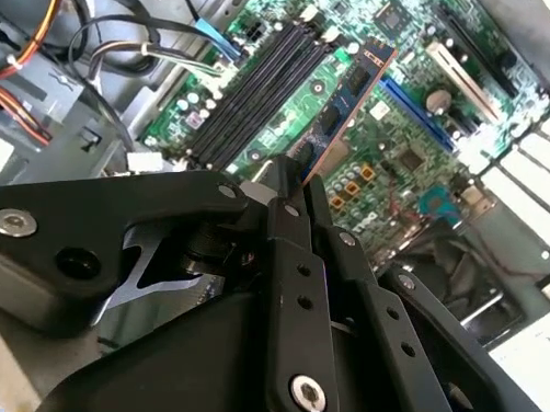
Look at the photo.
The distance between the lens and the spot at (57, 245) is 7.0 cm.
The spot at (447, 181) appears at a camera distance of 38.7 cm.
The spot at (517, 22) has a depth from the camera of 28.8 cm.
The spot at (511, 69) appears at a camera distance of 33.7 cm.
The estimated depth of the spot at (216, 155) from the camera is 35.0 cm.
